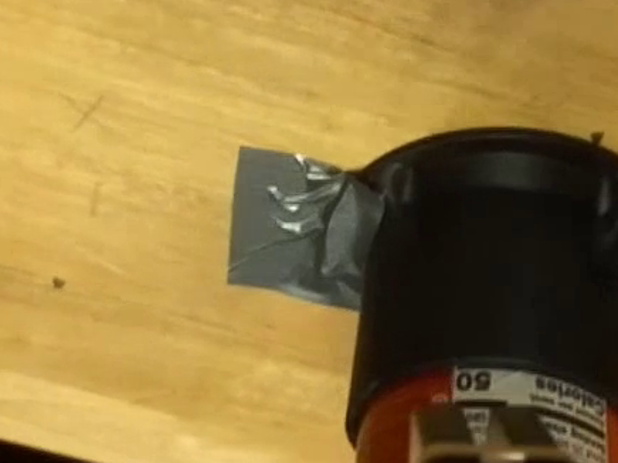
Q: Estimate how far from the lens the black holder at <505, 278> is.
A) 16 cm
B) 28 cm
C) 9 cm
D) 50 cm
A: B
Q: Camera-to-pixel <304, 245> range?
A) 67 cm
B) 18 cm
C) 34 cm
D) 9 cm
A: C
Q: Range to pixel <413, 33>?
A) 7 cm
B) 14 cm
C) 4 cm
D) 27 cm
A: D
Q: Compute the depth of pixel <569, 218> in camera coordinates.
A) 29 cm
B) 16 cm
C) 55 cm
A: A
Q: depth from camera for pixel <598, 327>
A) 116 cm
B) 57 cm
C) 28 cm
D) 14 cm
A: C
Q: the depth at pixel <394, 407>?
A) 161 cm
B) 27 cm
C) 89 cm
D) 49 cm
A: B
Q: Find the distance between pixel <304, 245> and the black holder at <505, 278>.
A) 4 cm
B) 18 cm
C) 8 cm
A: C
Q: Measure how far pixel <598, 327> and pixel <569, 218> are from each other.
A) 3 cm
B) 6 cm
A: A
